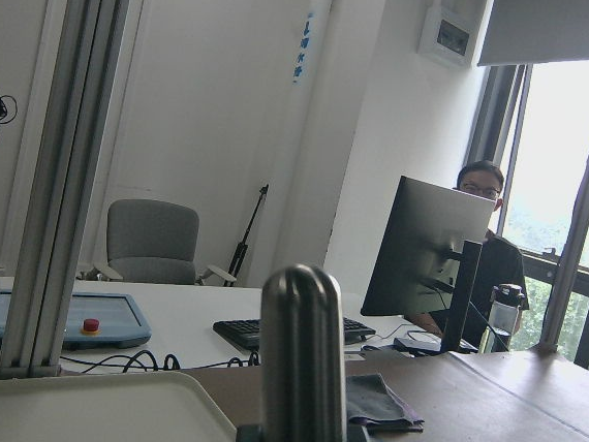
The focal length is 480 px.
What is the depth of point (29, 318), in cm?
54.7
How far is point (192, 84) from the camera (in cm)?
266.4
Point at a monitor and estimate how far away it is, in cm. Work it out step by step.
Pixel: (429, 253)
Opposite edges: (414, 313), (451, 189)
Apparent size = sqrt((451 - 414)**2 + (313 - 189)**2) = 129 px
Physical size ~ 31.8 cm
Distance = focal length * physical size / apparent size = 480 * 31.8 / 129 = 118.3 cm
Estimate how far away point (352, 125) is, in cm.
241.5
